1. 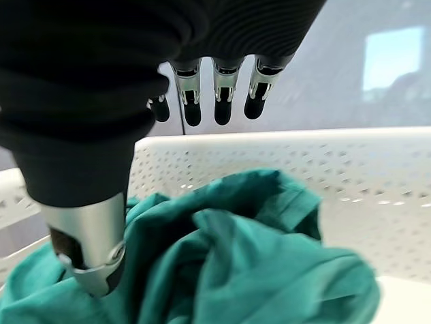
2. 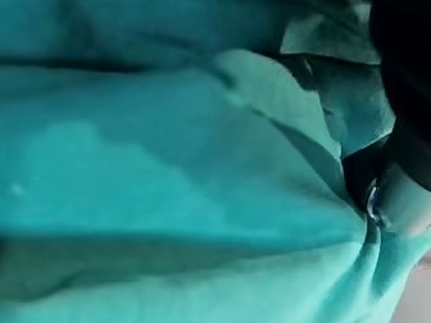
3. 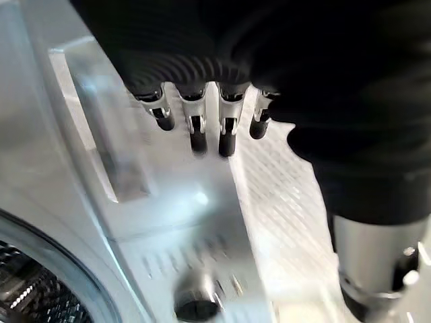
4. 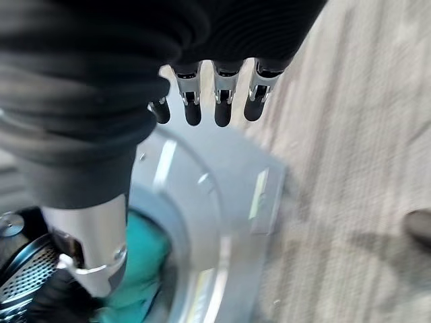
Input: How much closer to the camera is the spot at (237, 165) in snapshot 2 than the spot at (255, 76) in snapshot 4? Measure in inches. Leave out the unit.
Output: 1.4
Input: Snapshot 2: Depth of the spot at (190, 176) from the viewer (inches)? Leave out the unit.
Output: 3.7
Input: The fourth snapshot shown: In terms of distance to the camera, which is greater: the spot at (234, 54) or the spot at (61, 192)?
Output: spot at (234, 54)
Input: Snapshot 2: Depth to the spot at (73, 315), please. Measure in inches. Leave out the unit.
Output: 3.5
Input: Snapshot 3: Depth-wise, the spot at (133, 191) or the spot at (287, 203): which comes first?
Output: spot at (133, 191)
